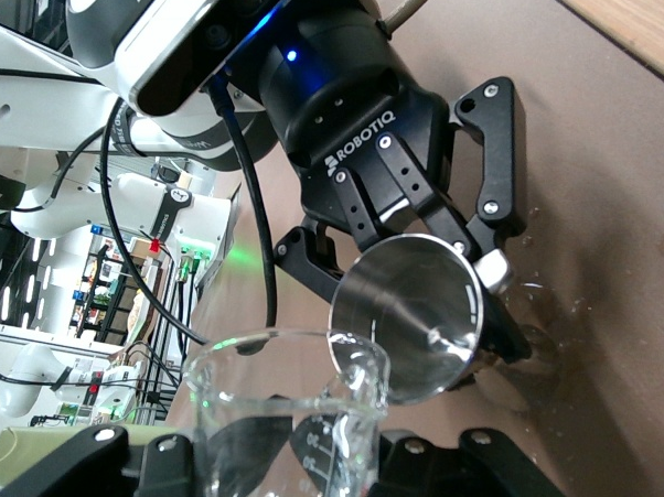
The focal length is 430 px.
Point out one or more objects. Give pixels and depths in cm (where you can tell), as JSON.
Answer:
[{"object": "cup", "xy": [409, 316], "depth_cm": 15.3}, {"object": "beaker", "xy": [345, 454]}]

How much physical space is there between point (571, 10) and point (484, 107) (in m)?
0.175

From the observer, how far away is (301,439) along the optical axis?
98 millimetres

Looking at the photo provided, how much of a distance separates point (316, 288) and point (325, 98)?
8.5cm

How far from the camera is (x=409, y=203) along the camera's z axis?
16.9 centimetres

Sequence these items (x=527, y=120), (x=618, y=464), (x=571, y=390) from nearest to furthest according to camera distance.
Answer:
(x=618, y=464), (x=571, y=390), (x=527, y=120)

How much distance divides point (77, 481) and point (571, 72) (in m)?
0.302

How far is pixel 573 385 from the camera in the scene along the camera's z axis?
197 millimetres

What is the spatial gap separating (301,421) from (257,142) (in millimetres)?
252

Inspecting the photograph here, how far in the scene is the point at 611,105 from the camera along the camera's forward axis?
22.6 cm

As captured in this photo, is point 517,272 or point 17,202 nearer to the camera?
point 517,272

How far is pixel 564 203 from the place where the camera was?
23.2 cm

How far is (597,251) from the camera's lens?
0.207 m

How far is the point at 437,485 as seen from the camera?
9.6 centimetres

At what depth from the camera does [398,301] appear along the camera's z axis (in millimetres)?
156

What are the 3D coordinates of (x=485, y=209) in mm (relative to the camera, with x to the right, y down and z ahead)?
(55, -14, 151)

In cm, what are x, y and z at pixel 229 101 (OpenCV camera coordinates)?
(-5.2, -7.4, 21.6)

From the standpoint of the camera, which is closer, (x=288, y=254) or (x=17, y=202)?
(x=288, y=254)
